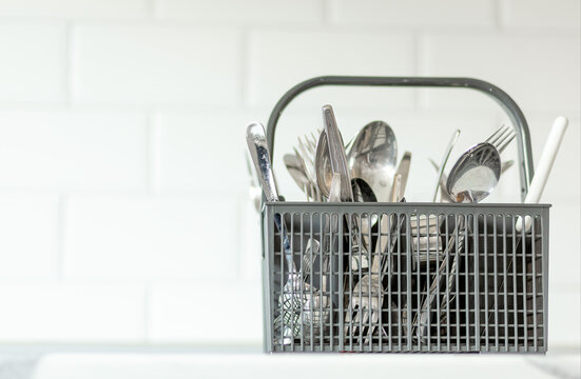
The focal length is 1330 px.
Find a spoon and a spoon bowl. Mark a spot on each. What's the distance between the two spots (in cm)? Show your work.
Spoon: at (462, 188), depth ≈ 118.3 cm
Spoon bowl: at (374, 158), depth ≈ 122.0 cm
Difference in the image plane ≈ 8.1 cm
Depth difference = 122.0 - 118.3 = 3.7 cm
Total distance = √(difference in the image plane² + depth difference²) = √(8.1² + 3.7²) = 8.9 cm
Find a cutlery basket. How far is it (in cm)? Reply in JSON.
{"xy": [415, 264], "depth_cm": 111.1}
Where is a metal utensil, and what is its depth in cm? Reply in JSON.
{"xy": [271, 194], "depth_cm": 113.7}
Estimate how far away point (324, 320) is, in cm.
110.2
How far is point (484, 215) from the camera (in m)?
1.11
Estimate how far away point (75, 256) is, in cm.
154.4
